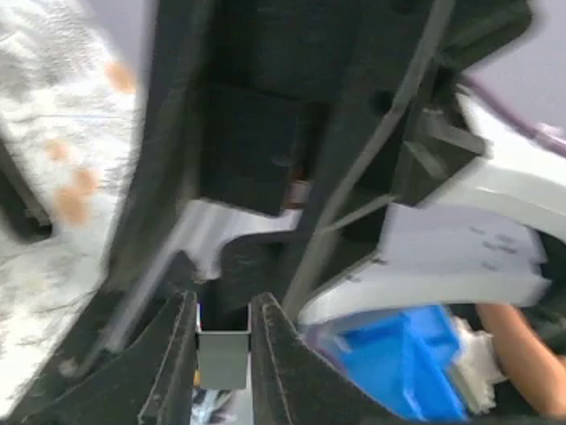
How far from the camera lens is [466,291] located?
516mm

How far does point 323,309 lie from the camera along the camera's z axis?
50.7 cm

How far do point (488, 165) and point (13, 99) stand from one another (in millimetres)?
388

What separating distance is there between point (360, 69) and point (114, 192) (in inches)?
17.29

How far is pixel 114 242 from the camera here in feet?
0.616

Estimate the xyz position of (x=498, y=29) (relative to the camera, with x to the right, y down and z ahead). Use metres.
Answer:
(0.097, -0.083, 0.292)

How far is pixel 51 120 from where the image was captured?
0.555 m

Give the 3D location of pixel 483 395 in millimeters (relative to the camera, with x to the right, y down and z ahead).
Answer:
(447, 411, 1418)

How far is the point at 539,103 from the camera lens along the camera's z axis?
29.60 inches

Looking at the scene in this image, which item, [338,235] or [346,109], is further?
[338,235]

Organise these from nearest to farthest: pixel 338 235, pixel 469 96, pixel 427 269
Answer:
pixel 338 235, pixel 469 96, pixel 427 269

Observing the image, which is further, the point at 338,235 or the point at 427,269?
the point at 427,269

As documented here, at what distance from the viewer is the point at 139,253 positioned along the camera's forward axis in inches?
7.87

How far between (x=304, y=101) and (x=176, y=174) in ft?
0.178

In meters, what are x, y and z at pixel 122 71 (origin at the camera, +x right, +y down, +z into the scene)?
(-0.184, -0.162, 0.701)

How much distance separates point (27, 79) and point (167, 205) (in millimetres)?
403

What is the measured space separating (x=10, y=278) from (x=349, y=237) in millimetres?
309

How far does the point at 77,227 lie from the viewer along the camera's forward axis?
529 mm

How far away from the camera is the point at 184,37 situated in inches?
8.27

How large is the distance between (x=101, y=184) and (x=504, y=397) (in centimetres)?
123.2

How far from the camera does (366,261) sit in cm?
23.4

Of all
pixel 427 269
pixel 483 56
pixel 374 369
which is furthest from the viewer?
pixel 374 369

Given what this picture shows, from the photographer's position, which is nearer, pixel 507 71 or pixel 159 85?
pixel 159 85
